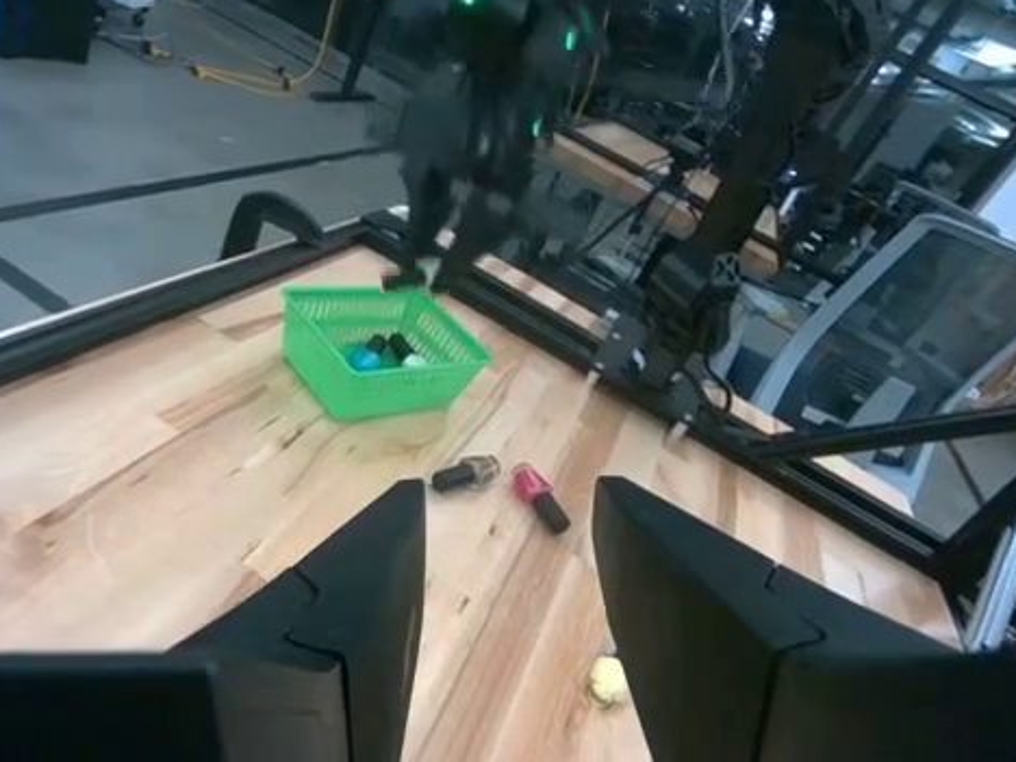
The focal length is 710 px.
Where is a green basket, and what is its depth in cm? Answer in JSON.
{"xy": [335, 315], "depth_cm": 59.9}
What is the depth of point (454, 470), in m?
0.53
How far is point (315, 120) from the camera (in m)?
4.14
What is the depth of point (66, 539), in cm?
36.6
